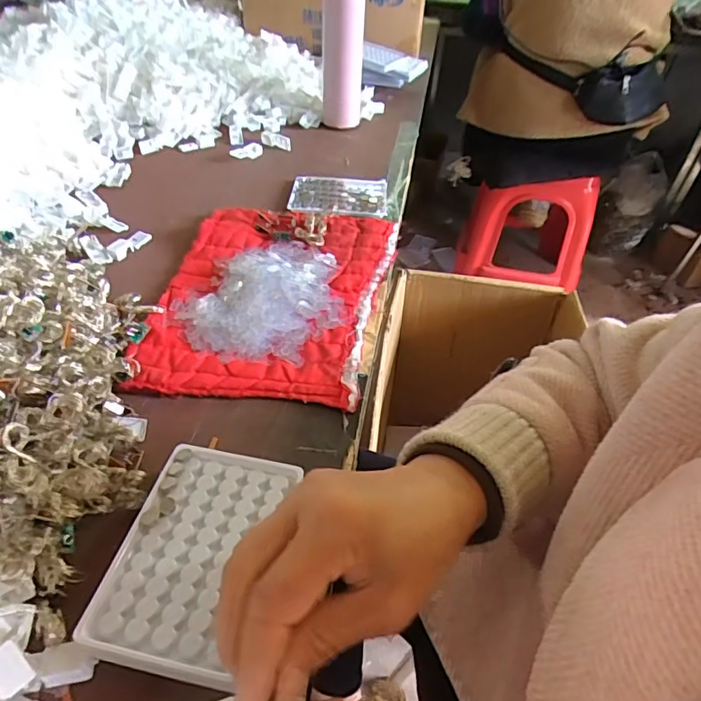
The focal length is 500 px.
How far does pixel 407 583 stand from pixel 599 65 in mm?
1374

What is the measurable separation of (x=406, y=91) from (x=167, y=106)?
1.531 feet

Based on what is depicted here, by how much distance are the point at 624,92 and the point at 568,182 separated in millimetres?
236

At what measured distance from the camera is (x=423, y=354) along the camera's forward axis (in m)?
1.01

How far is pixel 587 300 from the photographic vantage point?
1711 millimetres

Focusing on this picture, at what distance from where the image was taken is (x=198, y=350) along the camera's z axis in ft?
1.51

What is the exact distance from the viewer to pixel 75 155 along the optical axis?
2.283 ft

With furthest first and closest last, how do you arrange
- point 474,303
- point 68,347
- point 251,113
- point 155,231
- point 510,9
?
point 510,9 → point 474,303 → point 251,113 → point 155,231 → point 68,347

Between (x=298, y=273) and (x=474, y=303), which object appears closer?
(x=298, y=273)

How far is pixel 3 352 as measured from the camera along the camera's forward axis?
349 mm

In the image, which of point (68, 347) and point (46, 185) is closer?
point (68, 347)

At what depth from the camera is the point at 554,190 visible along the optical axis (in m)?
1.34

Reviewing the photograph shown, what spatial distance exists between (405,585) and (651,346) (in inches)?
8.64

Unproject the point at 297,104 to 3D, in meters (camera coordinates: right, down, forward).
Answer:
(-0.093, -0.435, 0.879)

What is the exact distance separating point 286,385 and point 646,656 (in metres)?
0.31

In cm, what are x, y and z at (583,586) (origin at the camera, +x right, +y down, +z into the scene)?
(9.8, 9.9, 20.9)

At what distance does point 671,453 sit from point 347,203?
0.52m

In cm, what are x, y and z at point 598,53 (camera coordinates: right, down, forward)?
(58.1, -69.3, 116.2)

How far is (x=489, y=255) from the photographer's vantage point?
5.074 feet

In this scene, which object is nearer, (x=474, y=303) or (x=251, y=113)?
(x=251, y=113)

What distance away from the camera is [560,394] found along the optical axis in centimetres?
31.4

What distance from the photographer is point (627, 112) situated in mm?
1186

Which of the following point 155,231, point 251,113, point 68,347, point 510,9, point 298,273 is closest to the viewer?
point 68,347
